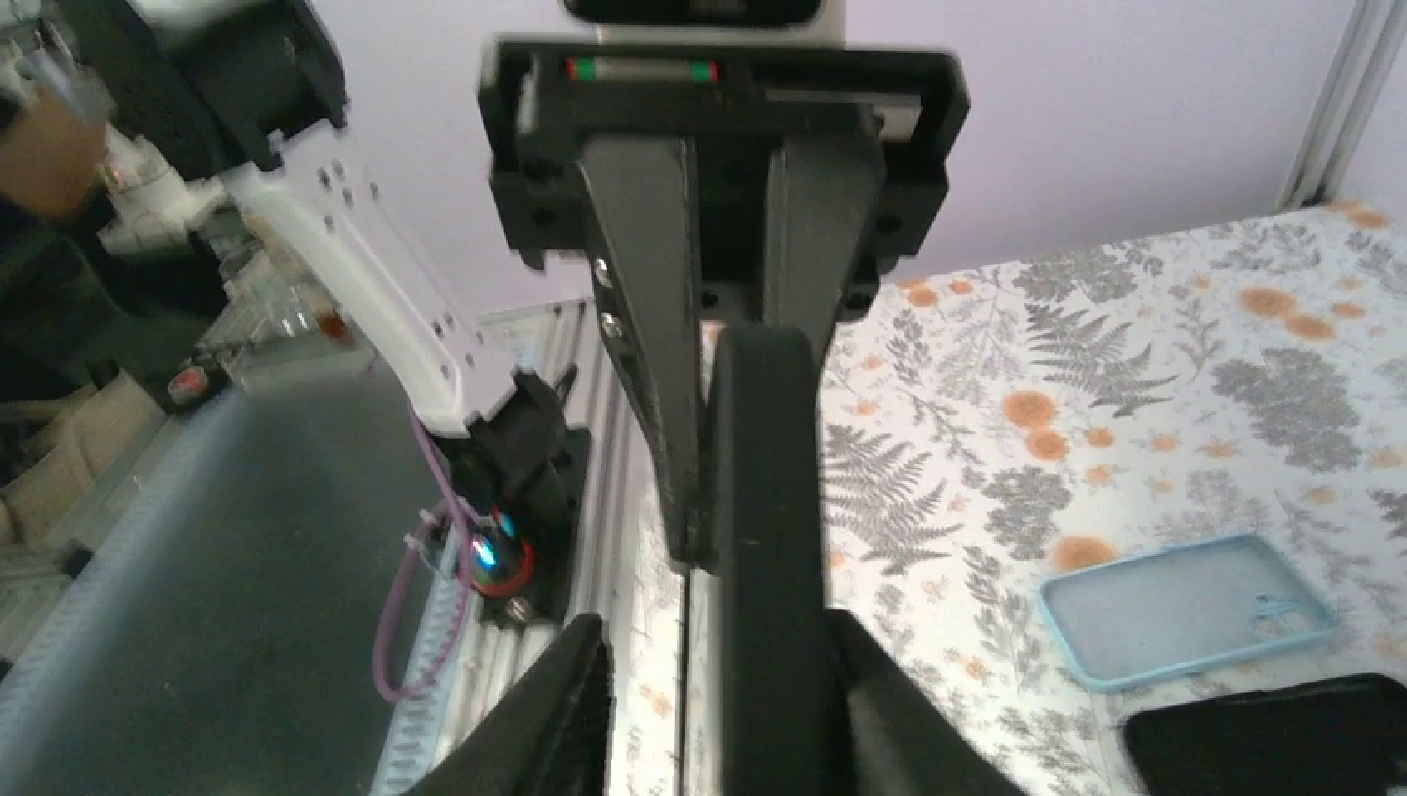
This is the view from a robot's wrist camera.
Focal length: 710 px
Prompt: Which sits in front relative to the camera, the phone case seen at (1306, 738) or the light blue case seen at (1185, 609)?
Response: The closer one is the phone case.

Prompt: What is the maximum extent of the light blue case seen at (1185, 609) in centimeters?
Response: I'd say 15.6 centimetres.

